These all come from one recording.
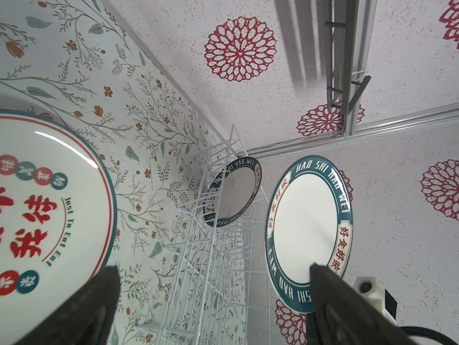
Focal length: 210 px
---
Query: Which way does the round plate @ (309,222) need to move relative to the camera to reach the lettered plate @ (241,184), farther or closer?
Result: farther
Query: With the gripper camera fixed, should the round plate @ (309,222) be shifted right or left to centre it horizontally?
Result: left
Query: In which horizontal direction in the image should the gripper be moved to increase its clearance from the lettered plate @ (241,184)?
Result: left
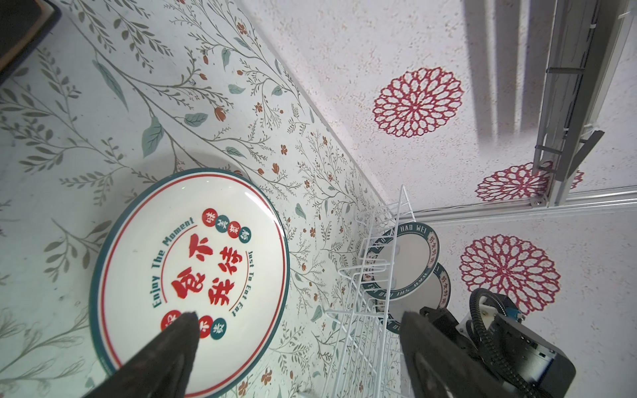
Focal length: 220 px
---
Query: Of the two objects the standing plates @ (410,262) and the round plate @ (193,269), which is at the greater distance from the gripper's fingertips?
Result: the standing plates
